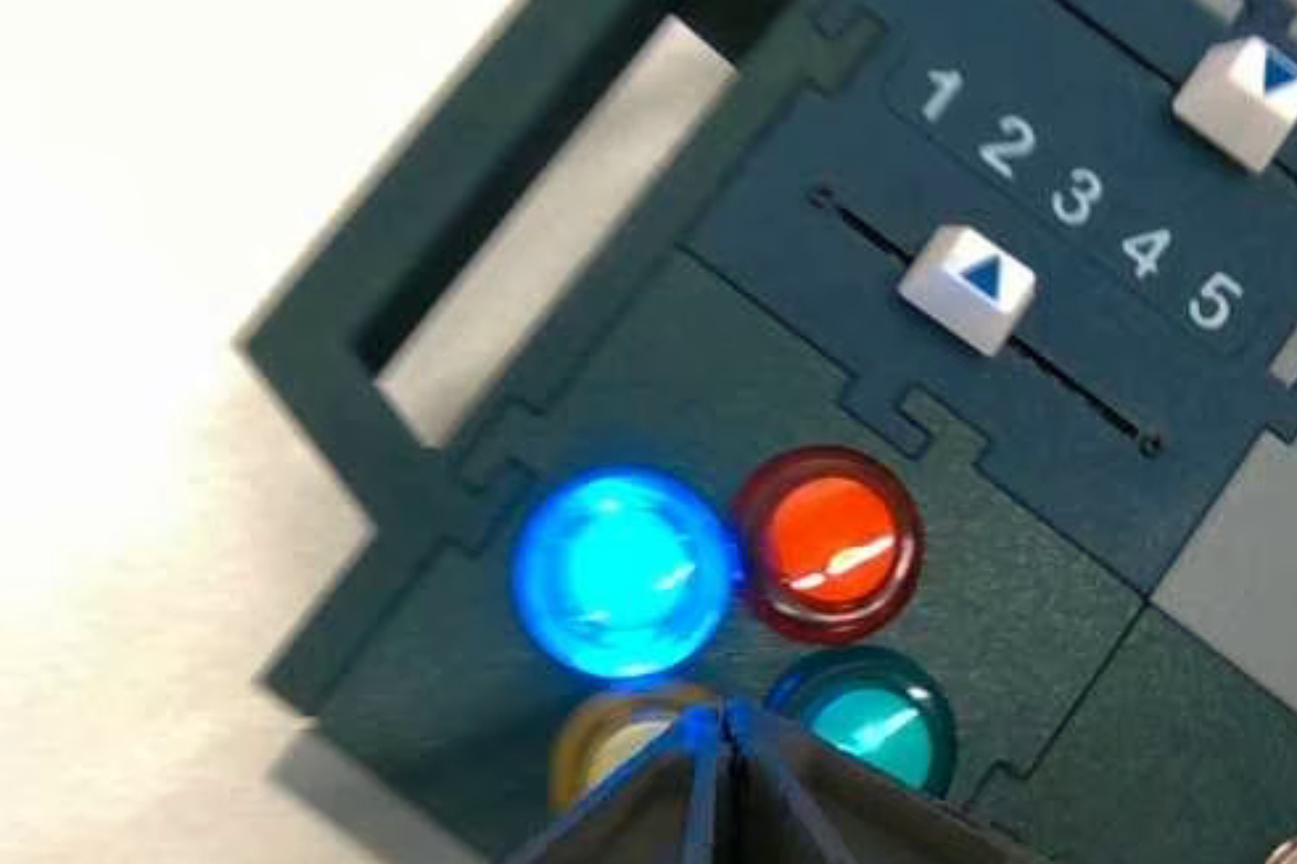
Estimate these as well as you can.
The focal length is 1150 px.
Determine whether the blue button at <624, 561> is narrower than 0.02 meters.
No.
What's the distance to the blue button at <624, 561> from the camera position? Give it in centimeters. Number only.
18.3
